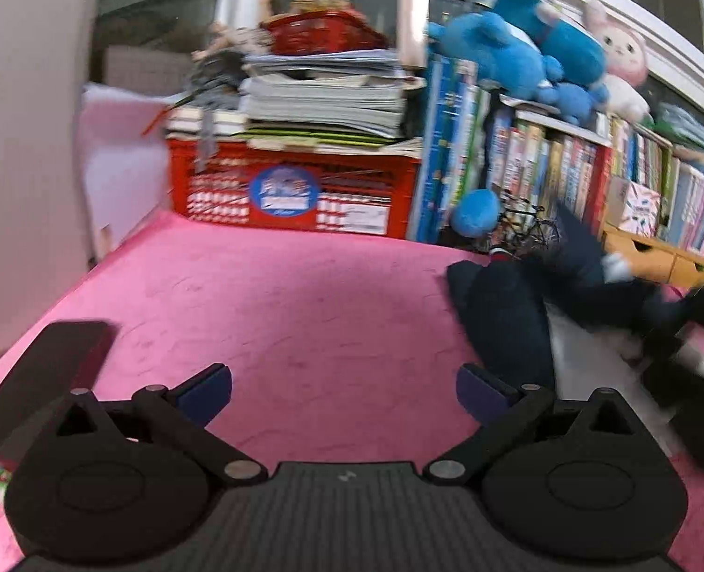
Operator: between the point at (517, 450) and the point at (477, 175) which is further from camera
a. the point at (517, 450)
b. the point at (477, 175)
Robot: b
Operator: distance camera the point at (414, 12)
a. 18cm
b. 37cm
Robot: b
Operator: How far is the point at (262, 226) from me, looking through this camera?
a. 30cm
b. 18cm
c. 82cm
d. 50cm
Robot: d
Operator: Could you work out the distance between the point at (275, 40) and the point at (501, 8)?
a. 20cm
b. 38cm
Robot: b
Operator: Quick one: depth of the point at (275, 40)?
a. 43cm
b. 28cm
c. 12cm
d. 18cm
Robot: a
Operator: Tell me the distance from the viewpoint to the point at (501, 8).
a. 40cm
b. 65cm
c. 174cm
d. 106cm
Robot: a
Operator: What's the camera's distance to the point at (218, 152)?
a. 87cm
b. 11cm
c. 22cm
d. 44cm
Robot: d
